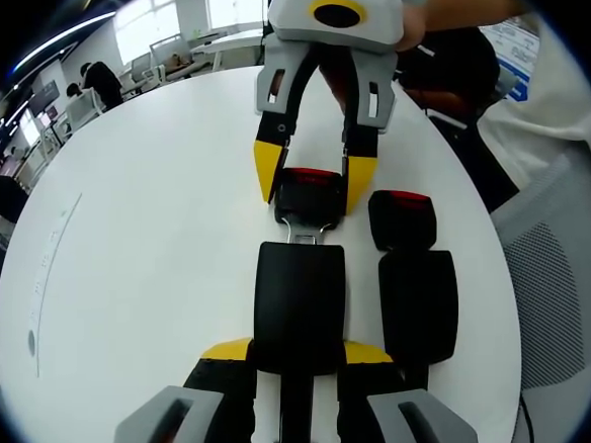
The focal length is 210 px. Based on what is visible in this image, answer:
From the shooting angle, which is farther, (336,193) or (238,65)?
(238,65)

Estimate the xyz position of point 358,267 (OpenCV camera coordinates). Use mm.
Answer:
(47, 34, 152)

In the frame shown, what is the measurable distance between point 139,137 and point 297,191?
327 mm

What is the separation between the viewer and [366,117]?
130 mm

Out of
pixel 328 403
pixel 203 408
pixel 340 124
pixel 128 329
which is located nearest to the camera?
pixel 203 408

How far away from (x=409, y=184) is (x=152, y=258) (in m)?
0.260

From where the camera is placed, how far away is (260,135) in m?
0.142

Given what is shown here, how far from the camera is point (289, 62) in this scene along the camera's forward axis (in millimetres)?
120

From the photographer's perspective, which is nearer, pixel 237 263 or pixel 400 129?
pixel 237 263

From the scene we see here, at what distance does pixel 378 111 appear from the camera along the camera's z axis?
0.127 m

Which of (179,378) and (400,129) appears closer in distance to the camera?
(179,378)

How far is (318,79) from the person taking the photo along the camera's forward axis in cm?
37.3

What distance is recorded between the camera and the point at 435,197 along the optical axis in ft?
0.635

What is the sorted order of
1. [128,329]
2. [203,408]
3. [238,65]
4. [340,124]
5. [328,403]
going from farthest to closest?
1. [238,65]
2. [340,124]
3. [128,329]
4. [328,403]
5. [203,408]

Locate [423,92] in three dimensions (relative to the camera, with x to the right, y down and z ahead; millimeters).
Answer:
(432, -451, 538)

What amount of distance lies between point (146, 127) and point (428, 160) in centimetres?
45.8

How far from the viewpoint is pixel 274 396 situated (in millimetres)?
101

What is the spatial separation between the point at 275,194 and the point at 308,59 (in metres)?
0.108

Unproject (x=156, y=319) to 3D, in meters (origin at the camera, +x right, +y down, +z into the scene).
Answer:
(-0.107, 0.073, 0.127)

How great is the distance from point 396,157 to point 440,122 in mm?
506

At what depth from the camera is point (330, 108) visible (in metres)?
0.290

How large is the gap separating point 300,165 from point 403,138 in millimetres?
161

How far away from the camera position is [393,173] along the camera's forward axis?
21.0cm
